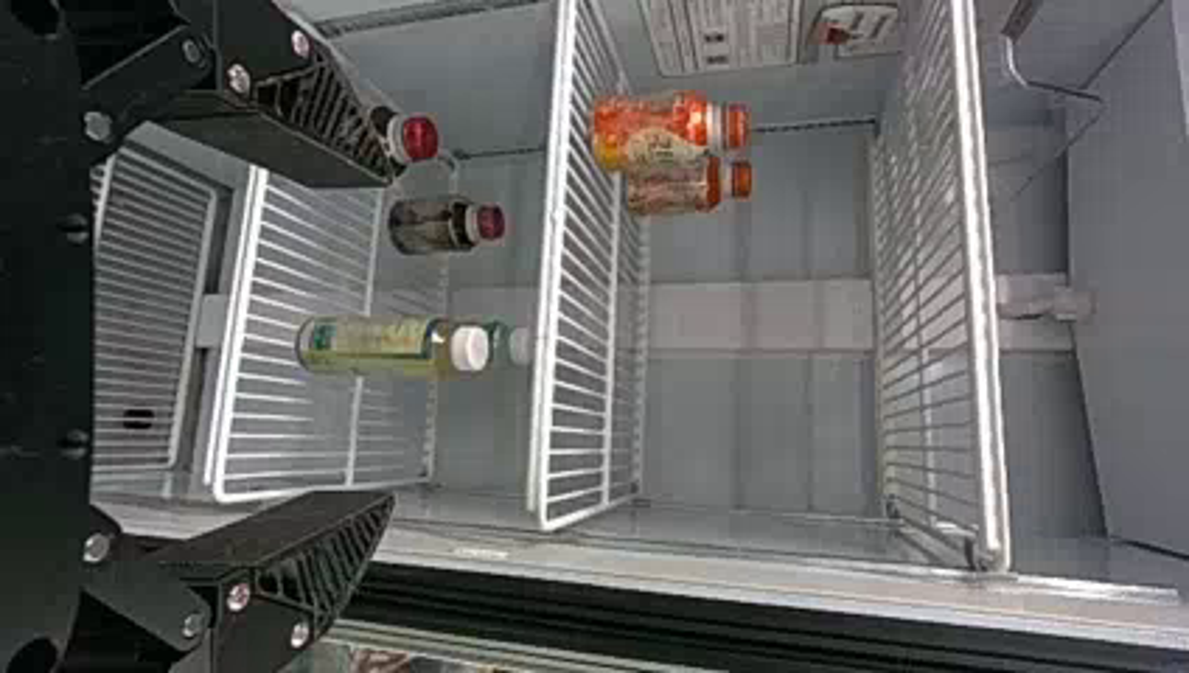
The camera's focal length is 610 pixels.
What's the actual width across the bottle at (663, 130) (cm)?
5.7 centimetres.

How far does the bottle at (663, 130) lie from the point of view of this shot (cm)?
50.5 centimetres.

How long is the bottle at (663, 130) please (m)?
0.131 metres.

